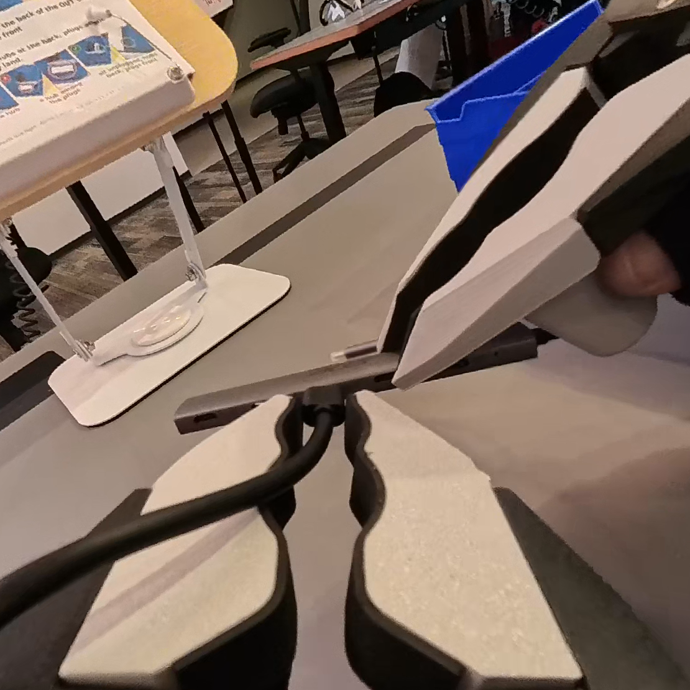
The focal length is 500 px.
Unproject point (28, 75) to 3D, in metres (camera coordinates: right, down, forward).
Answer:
(-0.229, -0.186, 0.394)

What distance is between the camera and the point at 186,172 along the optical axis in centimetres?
513.1

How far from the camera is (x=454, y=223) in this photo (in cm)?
17.4

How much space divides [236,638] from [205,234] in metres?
0.706

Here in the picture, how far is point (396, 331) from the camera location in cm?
17.6

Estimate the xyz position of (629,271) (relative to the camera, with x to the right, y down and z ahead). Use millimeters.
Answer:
(72, -17, 138)

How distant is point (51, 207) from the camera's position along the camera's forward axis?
4.240m

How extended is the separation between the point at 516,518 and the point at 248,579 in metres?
0.047

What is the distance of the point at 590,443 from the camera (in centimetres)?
22.9

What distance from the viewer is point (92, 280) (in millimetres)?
3455

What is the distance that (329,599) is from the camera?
0.199 meters

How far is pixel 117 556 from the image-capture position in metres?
0.069

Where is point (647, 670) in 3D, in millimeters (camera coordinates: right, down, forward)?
(38, 41, 58)

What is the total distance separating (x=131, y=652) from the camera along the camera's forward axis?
0.057 metres
